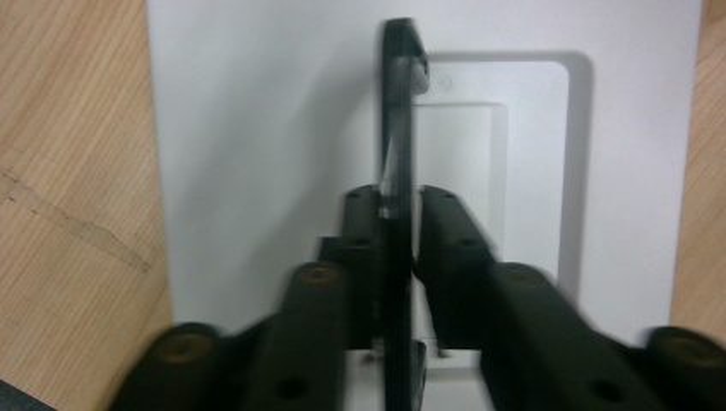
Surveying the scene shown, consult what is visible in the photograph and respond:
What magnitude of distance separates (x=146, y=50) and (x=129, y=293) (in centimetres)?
10.2

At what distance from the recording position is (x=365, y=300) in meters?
0.077

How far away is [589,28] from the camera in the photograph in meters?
0.137

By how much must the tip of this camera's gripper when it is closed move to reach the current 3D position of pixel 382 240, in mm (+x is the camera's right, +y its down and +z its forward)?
(-6, 2, -26)

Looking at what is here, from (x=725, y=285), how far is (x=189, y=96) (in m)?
0.230

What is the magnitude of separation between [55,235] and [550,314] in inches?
7.38

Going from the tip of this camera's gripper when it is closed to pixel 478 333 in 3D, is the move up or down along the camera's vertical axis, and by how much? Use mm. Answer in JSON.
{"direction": "down", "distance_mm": 19}

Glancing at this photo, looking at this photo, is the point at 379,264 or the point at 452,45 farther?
the point at 452,45

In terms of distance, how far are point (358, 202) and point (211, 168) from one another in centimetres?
8.0

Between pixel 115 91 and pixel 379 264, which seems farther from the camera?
pixel 115 91

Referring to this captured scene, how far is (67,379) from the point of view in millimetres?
167

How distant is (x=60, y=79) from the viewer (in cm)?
14.6

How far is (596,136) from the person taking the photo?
0.468ft

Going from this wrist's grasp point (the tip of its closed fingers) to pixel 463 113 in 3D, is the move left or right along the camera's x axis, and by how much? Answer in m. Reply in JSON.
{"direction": "right", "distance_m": 0.027}

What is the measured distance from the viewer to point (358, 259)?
3.04 inches

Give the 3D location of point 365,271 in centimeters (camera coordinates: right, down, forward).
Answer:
(0.1, 1.4, 7.7)

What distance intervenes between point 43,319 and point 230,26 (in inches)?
5.93

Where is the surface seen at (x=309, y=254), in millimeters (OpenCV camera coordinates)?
(-21, 20, 153)

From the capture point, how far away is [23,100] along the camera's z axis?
0.148 meters

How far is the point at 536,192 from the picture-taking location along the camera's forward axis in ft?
0.480

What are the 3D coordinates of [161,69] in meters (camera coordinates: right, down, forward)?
(-0.078, -0.053, 0.144)

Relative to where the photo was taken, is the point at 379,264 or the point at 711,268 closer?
the point at 379,264

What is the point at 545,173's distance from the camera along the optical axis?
14.5 centimetres

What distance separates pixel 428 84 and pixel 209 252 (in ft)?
0.360

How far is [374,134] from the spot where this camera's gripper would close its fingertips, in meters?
0.048
